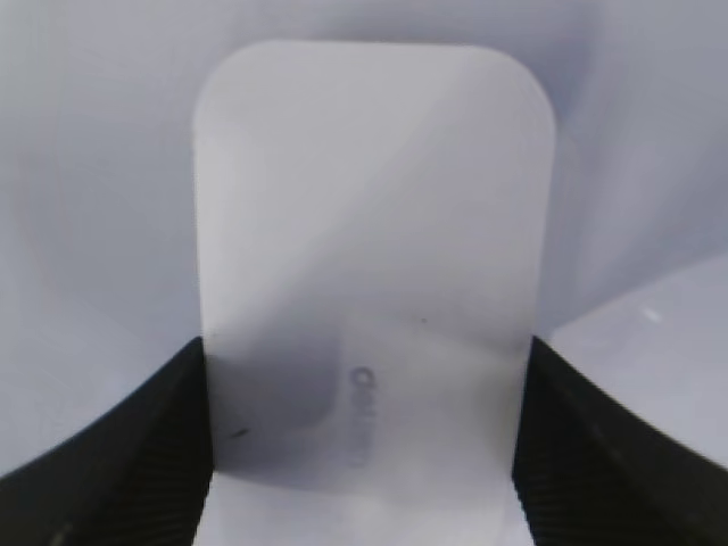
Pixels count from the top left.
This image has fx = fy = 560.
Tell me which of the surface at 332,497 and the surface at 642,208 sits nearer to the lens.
surface at 332,497
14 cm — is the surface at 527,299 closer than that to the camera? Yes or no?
Yes.
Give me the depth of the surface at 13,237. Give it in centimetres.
13.9
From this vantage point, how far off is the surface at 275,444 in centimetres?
10.9
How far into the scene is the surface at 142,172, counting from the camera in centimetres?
13.2
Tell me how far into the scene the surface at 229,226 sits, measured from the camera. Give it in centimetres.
9.7
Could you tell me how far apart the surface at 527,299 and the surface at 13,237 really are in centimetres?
12.3
